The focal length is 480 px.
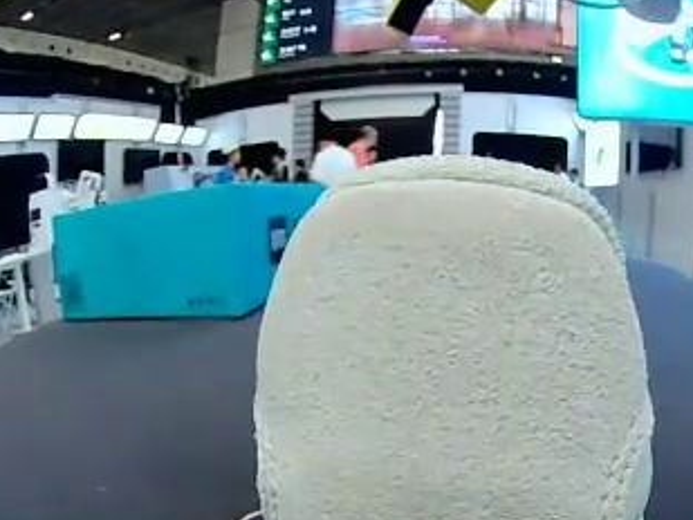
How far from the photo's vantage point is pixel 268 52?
6081mm

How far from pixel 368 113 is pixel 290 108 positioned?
109.5 cm

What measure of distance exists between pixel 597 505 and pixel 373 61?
652.4 cm

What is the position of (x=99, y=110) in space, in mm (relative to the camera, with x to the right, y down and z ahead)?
(-3683, -2361, 6101)

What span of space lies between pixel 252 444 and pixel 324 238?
0.20 metres

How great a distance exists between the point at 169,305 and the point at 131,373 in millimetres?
170

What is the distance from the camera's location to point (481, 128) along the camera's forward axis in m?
5.71

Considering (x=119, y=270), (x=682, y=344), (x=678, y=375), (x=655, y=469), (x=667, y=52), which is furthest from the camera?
(x=667, y=52)

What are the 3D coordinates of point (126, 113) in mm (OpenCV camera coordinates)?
(-3382, -2362, 6448)

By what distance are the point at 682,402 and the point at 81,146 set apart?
274.76 inches

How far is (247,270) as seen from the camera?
50.8 cm

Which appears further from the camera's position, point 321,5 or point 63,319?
point 321,5

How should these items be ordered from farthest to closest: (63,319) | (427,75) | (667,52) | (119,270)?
(427,75), (667,52), (63,319), (119,270)

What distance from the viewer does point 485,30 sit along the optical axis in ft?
17.35

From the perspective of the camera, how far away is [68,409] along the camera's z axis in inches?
11.36

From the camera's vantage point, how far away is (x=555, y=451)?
0.159 ft

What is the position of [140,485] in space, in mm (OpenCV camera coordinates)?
(-105, 98, 194)

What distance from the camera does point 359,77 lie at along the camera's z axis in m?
6.08

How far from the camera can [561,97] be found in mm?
5313

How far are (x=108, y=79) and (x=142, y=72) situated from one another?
1.867 ft

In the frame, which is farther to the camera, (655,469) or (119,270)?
(119,270)

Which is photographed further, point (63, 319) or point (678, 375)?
point (63, 319)

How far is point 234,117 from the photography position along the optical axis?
6.60m
